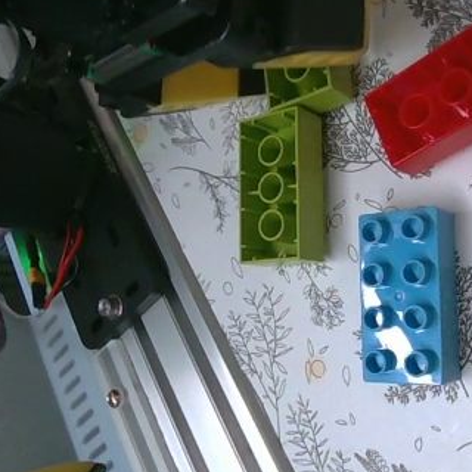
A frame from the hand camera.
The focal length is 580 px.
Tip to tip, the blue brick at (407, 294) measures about 0.063 m.
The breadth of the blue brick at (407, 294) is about 0.035 m.
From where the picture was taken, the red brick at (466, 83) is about 0.201 m away.
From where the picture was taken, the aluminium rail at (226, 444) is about 0.277 m away.
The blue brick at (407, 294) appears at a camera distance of 0.209 m.
